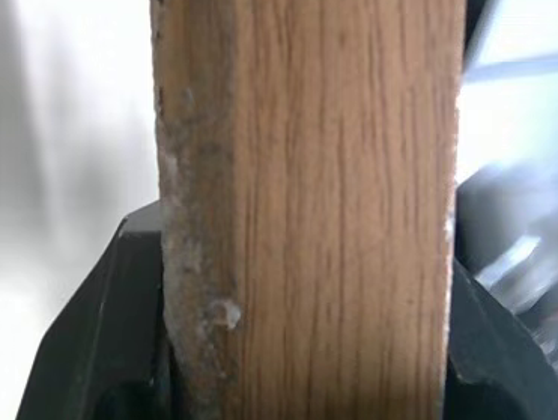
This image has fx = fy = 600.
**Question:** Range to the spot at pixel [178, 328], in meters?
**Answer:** 0.058 meters

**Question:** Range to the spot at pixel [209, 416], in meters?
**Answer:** 0.058 meters

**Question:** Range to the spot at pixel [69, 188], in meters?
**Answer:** 0.212 meters

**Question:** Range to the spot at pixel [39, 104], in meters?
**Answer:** 0.199 meters

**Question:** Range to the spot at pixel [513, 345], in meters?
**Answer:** 0.067 meters

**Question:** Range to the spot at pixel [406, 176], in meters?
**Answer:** 0.055 meters

